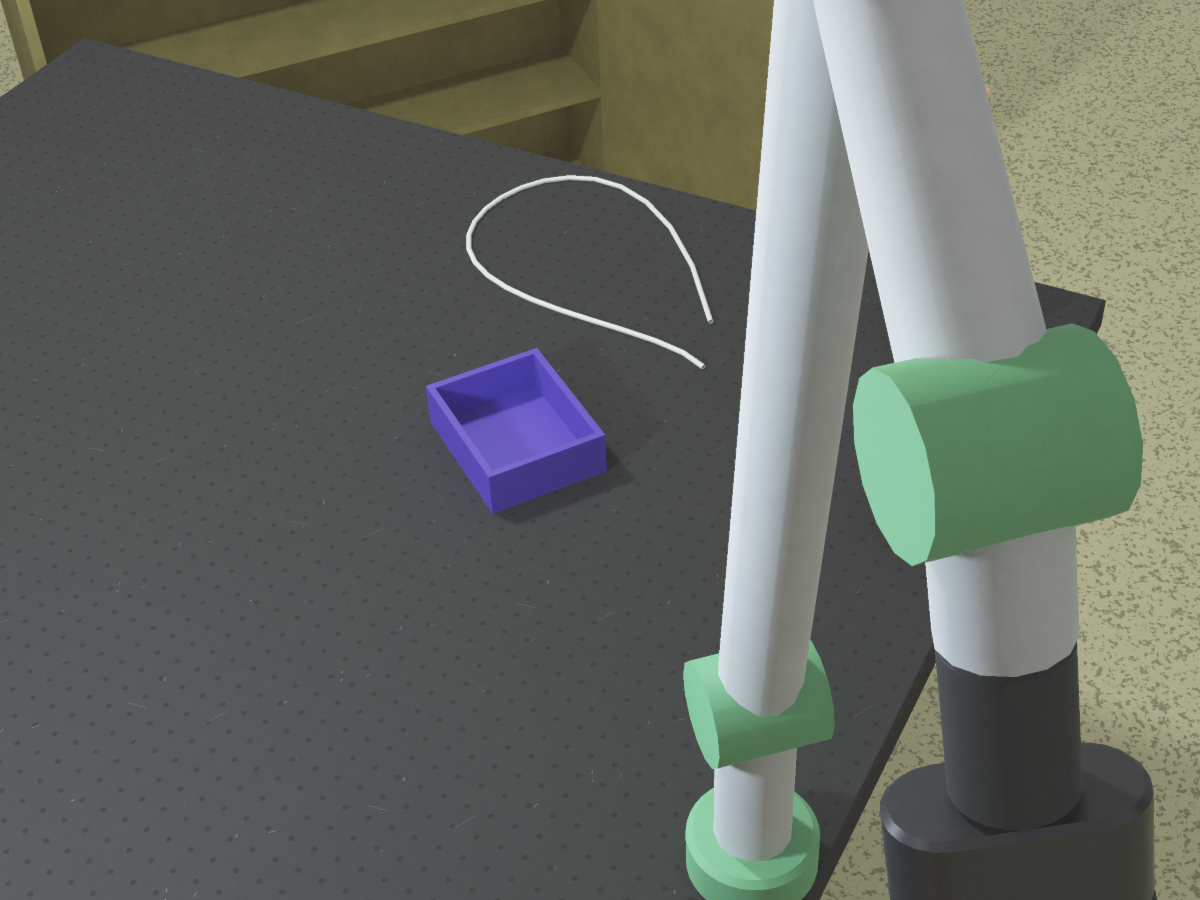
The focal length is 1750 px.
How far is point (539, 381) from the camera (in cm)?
136.8
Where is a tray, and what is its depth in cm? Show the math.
Location: (516, 429)
Edge pixels: (451, 452), (580, 404)
Size in pixels = sqrt((580 - 451)^2 + (452 - 404)^2) = 138 px
Actual size ≈ 10.3 cm
Distance = focal length * actual size / size in pixels = 1750 * 10.3 / 138 = 130.6 cm
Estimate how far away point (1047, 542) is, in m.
0.52
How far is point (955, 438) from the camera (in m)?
0.49
